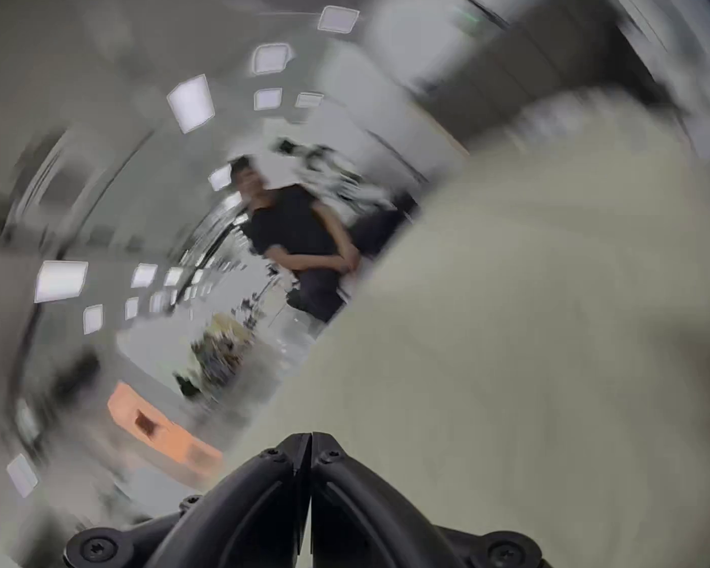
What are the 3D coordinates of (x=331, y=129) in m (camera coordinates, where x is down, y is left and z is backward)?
(-2.237, 0.273, -3.784)

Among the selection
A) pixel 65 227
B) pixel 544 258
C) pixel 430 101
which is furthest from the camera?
pixel 65 227

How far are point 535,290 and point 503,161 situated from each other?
549mm

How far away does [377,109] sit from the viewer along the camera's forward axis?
9.443ft

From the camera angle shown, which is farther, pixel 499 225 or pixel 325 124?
pixel 325 124

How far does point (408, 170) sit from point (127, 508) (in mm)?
4874

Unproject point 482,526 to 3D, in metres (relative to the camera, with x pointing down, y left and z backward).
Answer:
(0.222, -0.134, -0.191)

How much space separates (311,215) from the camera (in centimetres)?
151.9

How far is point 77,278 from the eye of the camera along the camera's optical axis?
318.3 cm

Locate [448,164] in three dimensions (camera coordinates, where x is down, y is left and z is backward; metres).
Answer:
(-1.340, -1.074, -2.982)

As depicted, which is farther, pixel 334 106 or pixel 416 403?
pixel 334 106

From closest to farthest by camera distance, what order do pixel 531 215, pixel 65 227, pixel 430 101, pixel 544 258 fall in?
pixel 544 258, pixel 531 215, pixel 430 101, pixel 65 227

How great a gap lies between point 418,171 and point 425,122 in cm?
90.4

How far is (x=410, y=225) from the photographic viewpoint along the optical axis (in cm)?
108.7

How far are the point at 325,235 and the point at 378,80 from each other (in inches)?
79.59

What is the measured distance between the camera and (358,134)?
11.549ft

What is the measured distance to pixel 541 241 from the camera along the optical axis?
41.4cm

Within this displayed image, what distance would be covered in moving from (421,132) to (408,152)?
1.556ft

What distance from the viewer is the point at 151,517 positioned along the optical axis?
56.31 inches

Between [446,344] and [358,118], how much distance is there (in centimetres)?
349.3

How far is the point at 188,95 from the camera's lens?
10.510 ft

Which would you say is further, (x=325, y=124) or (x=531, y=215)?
(x=325, y=124)

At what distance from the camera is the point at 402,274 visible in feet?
2.722
